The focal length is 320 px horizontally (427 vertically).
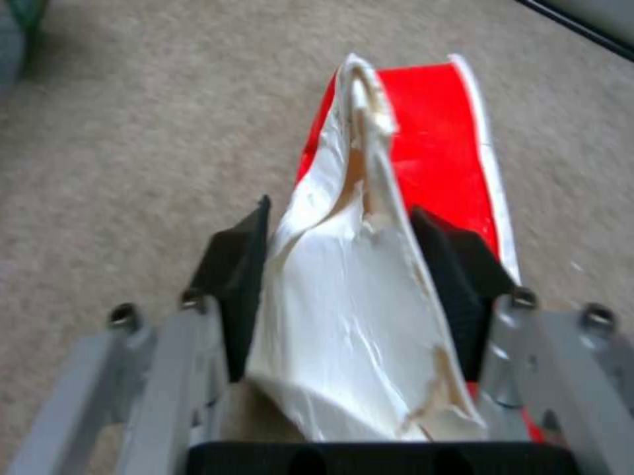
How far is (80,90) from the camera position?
0.765ft
